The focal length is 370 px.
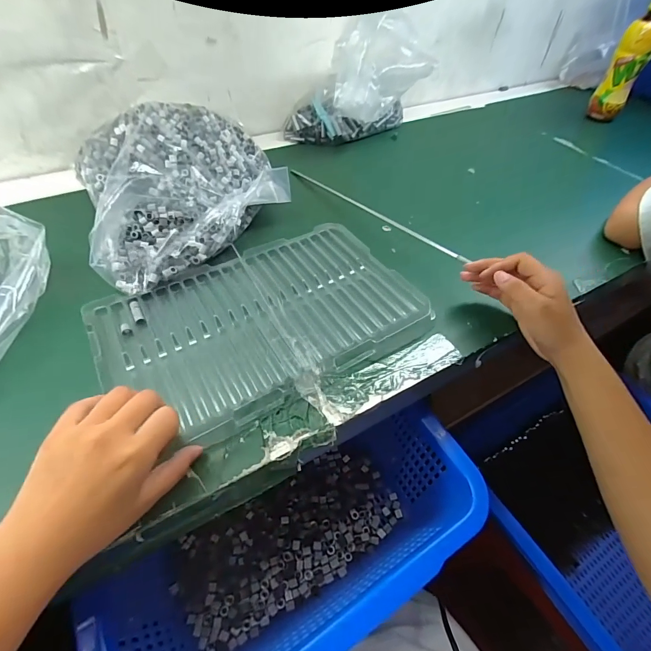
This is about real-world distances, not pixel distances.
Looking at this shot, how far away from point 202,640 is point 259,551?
0.287ft

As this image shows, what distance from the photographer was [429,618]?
1.435 ft

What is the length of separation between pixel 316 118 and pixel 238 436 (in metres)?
0.578

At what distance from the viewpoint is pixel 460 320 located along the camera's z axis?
0.394 metres

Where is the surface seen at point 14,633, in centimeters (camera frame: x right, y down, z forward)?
(-16.2, 16.0, 20.0)

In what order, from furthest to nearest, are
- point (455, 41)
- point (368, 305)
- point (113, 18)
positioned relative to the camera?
point (455, 41) → point (113, 18) → point (368, 305)

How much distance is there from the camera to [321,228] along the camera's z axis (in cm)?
47.6

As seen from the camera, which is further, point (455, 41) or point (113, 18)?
point (455, 41)

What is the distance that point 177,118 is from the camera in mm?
498

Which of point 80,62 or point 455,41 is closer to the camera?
point 80,62

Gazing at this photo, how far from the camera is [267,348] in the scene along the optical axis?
0.359 metres

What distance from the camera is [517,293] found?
0.334 m

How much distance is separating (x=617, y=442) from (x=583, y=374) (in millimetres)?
62

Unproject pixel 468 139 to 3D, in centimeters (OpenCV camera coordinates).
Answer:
(28.4, -37.0, 71.4)

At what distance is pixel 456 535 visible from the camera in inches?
12.92

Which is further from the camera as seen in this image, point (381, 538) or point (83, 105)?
point (83, 105)

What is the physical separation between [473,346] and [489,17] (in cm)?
77.0

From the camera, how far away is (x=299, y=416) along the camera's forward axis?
31.8 centimetres

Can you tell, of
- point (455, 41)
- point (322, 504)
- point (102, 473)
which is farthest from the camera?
point (455, 41)

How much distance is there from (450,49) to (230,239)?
0.664 meters

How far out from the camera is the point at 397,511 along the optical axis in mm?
447

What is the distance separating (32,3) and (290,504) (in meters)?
0.692

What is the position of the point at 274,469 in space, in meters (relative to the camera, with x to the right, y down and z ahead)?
(-0.041, 0.113, 0.295)
